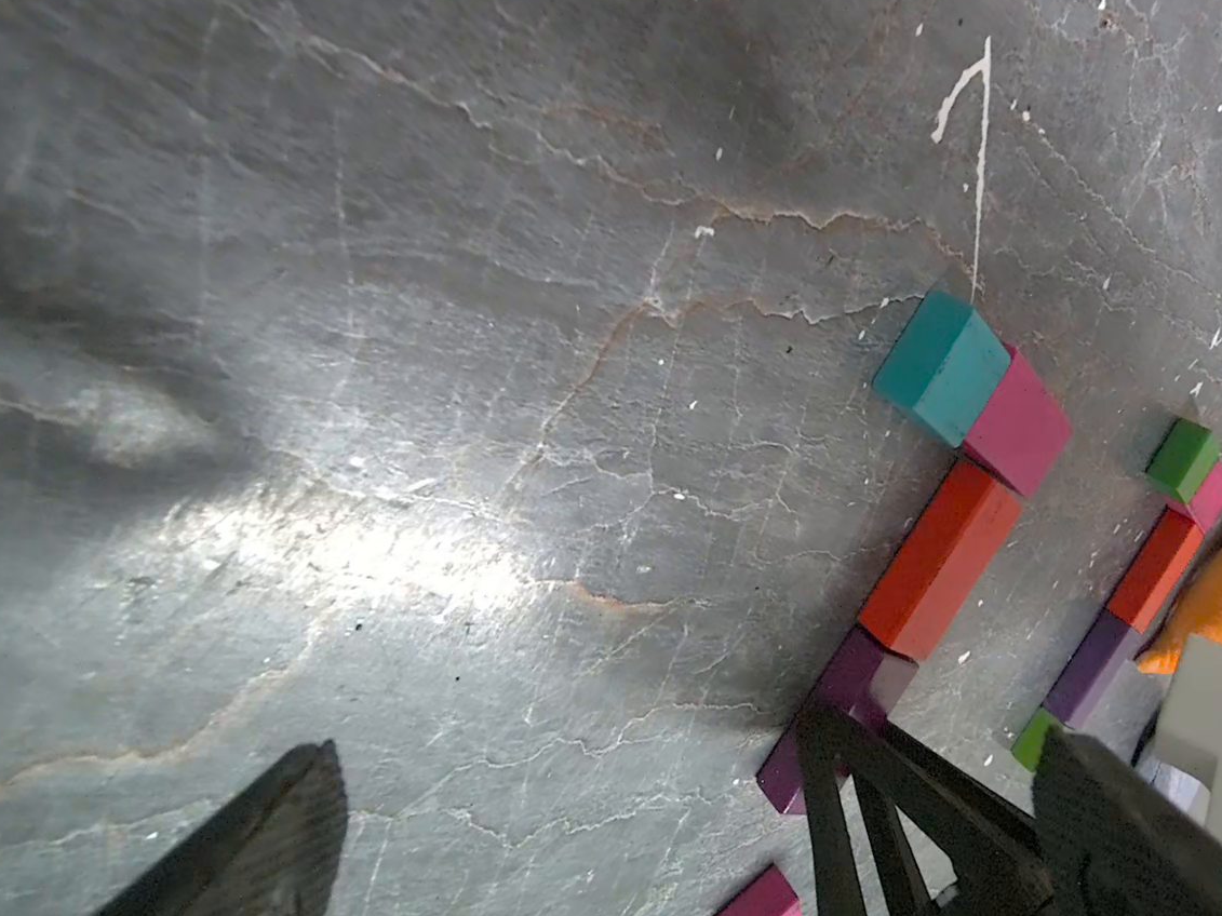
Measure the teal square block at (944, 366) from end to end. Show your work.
Physical size ≈ 3.0 cm
Opposite edges: (913, 417), (978, 314)
Size in pixels = √((978 − 913)² + (417 − 314)²) = 122 px
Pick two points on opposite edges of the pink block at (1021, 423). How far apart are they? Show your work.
Physical size ≈ 2.9 cm
Opposite edges: (990, 470), (1045, 388)
Size in pixels = √((1045 − 990)² + (470 − 388)²) = 99 px
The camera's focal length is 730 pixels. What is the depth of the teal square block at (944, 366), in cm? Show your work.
Distance from the camera = focal length × physical size ÷ size in pixels = 730 × 3.0 ÷ 122 = 18.0 cm
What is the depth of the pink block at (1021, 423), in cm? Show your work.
Distance from the camera = focal length × physical size ÷ size in pixels = 730 × 2.9 ÷ 99 = 21.4 cm
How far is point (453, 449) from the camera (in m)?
0.130
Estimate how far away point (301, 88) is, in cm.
9.7
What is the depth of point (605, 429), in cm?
14.8
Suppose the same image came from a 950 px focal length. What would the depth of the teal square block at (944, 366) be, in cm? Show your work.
Distance from the camera = focal length × physical size ÷ size in pixels = 950 × 3.0 ÷ 122 = 23.4 cm
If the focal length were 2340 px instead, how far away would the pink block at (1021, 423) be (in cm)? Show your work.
Distance from the camera = focal length × physical size ÷ size in pixels = 2340 × 2.9 ÷ 99 = 68.5 cm
